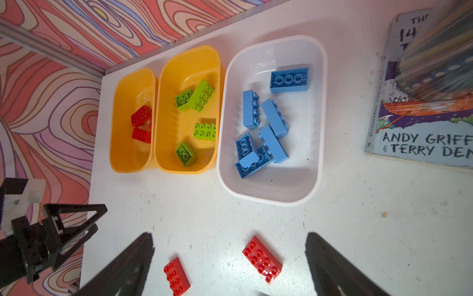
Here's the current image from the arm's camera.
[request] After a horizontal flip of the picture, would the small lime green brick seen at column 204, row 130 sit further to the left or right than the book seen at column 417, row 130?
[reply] Right
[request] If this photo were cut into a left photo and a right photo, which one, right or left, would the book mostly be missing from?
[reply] Left
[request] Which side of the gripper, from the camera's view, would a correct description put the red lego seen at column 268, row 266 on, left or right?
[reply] Right
